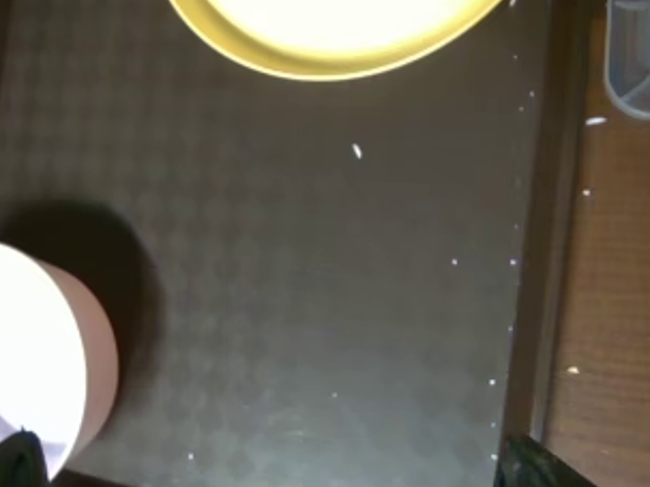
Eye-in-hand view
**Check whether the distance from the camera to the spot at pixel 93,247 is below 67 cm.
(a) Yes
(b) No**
a

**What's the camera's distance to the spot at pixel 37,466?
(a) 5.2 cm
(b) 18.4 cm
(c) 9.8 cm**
c

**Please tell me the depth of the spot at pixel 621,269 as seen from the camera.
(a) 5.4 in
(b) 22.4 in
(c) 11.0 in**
c

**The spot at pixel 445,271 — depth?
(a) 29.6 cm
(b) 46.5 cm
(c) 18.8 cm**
a

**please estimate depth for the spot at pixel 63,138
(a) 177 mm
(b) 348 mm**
b

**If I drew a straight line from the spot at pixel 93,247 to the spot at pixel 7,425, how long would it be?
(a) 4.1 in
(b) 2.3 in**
a

